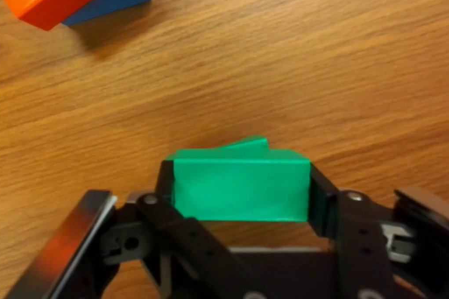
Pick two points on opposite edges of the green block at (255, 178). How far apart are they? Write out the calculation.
Actual size ≈ 6.2 cm
Edge pixels: (174, 177), (309, 179)
Size in pixels = √((309 - 174)² + (179 - 177)²) = 135 px
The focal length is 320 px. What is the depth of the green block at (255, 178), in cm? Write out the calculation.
Distance from the camera = focal length × actual size / size in pixels = 320 × 6.2 / 135 = 14.7 cm
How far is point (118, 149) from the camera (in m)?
0.220
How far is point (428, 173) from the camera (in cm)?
19.9
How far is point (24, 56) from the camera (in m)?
0.220
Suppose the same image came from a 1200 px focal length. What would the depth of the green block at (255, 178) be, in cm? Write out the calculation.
Distance from the camera = focal length × actual size / size in pixels = 1200 × 6.2 / 135 = 55.1 cm
